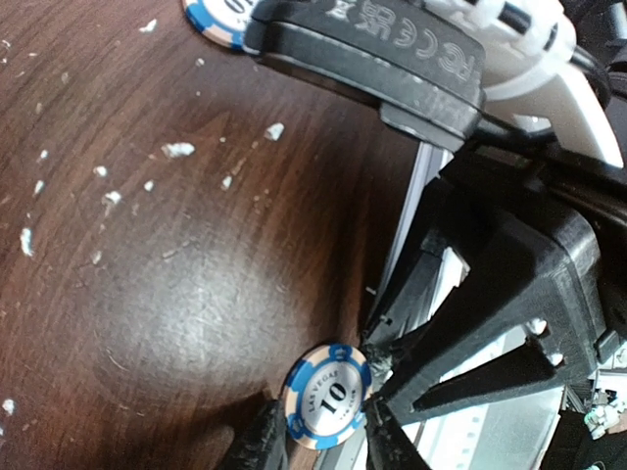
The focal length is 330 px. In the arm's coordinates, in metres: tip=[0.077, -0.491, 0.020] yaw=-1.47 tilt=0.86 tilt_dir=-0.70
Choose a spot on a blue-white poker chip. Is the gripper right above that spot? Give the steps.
Blue-white poker chip: at (329, 382)
Going straight down, the gripper lands at: (307, 407)
Gap right in the image ~ 0.009 m
Gap up in the image ~ 0.008 m
Image right, in the arm's axes = (cos(yaw), sin(yaw)) = (cos(-1.47), sin(-1.47)) = (0.101, -0.995)
Image up, in the arm's axes = (-sin(yaw), cos(yaw)) = (0.995, 0.101)
Move = gap right * image right + gap up * image up = 0.009 * (0.101, -0.995) + 0.008 * (0.995, 0.101) = (0.009, -0.008) m
Goal = tip + move = (0.077, -0.491) + (0.009, -0.008) = (0.086, -0.499) m
Length of the move = sqrt(0.009**2 + (-0.008)**2) = 0.012 m
Lined up (within 0.02 m)? 0.012 < 0.02, so yes
